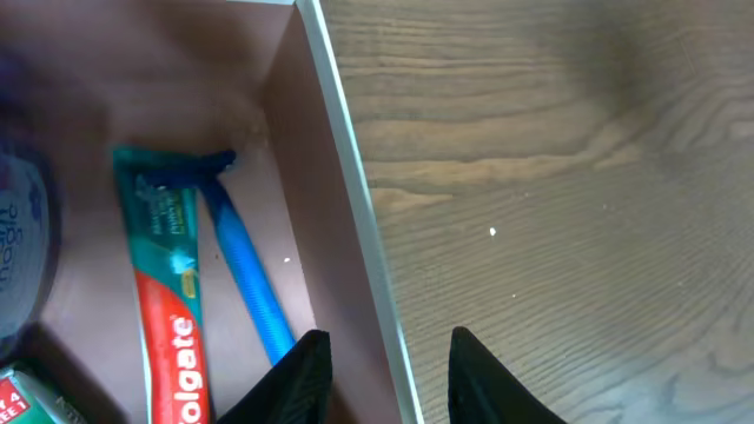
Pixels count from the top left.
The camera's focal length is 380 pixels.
The lateral shift required before the jaws line up with the toothpaste tube located at 158,210 is 0.09 m left.
To aim the arm at the green packet located at 32,405, jog it 0.11 m left and 0.04 m down.
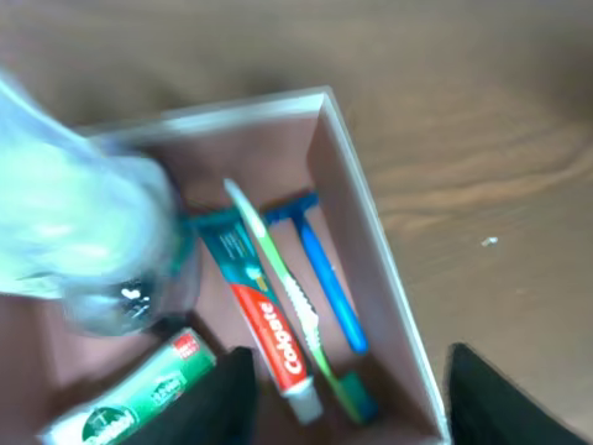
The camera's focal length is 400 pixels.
The lateral shift required before the jaws line up with the toothpaste tube located at 221,229 is 0.08 m left.
To aim the arm at the green packet located at 106,419, jog it 0.12 m left and 0.11 m down.
